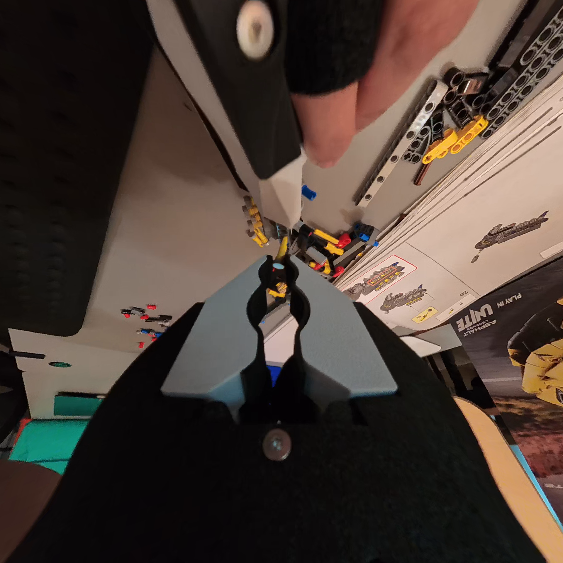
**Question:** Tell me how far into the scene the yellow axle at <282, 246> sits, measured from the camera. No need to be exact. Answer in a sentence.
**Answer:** It's about 15 centimeters away.

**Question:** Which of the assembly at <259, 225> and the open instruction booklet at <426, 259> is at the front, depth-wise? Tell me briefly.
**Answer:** Closer: the assembly

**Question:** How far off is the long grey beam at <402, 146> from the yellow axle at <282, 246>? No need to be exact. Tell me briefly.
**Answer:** About 11 centimeters.

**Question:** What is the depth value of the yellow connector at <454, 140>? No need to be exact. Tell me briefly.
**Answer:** 16 centimeters.

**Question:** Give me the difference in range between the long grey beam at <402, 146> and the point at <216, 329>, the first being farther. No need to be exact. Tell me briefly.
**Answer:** Looks like 8 centimeters.

